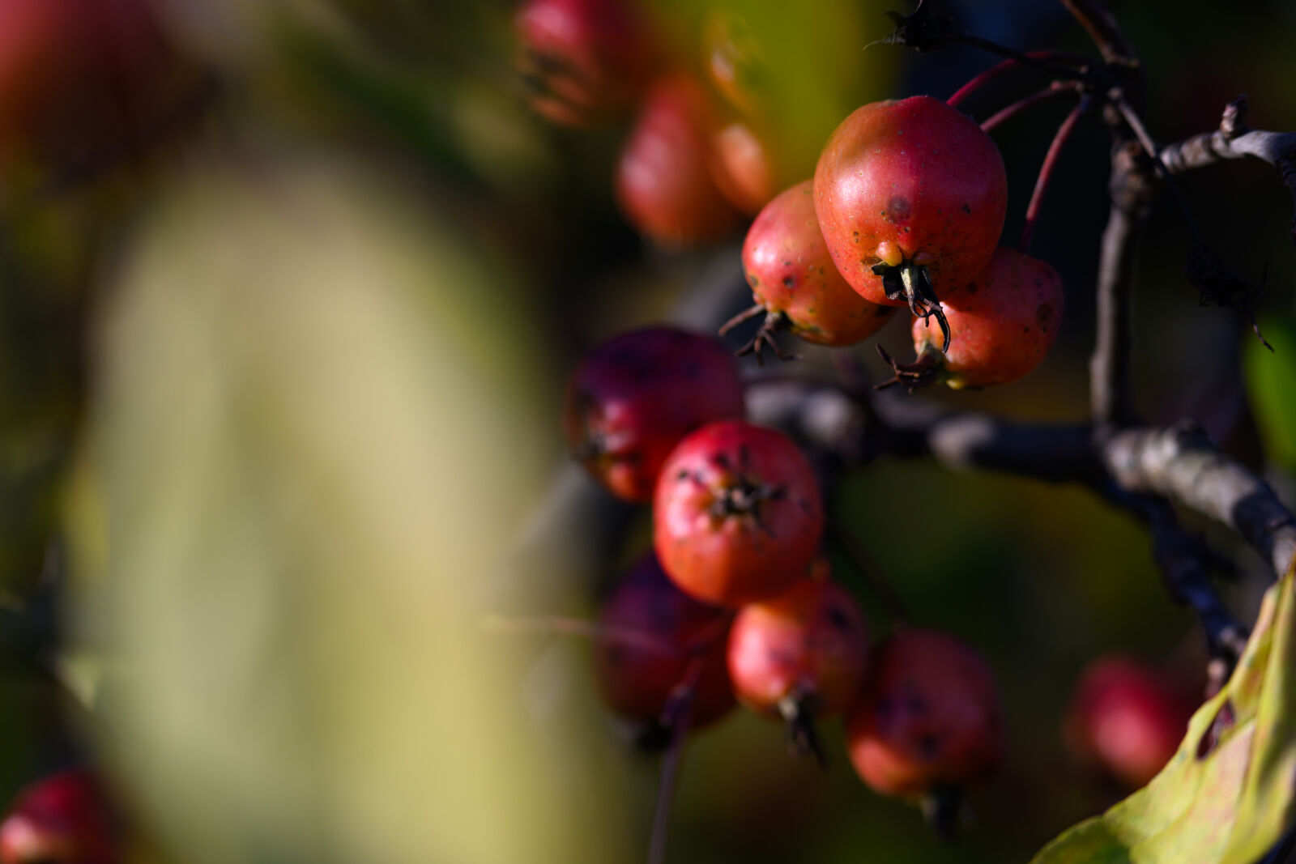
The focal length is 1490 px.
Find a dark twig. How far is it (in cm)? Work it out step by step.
Location: (1118, 291)
Edges: (1102, 425), (1131, 148)
Apparent span = √((1131 − 1102)² + (425 − 148)²) = 279 px
Real span ≈ 2.9 cm
Distance from the camera = focal length × real span ÷ apparent span = 1490 × 2.9 ÷ 279 = 15.5 cm
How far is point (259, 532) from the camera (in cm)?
13.4
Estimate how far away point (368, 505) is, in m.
0.130
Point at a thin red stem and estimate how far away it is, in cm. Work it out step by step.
Location: (1047, 174)
Edges: (1019, 248), (1082, 99)
Apparent span = √((1082 − 1019)² + (248 − 99)²) = 162 px
Real span ≈ 1.5 cm
Distance from the camera = focal length × real span ÷ apparent span = 1490 × 1.5 ÷ 162 = 13.8 cm
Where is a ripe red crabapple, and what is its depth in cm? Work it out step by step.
Location: (910, 200)
Edges: (907, 99), (915, 313)
Apparent span = √((915 − 907)² + (313 − 99)²) = 214 px
Real span ≈ 1.8 cm
Distance from the camera = focal length × real span ÷ apparent span = 1490 × 1.8 ÷ 214 = 12.5 cm
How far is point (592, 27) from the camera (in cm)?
20.3
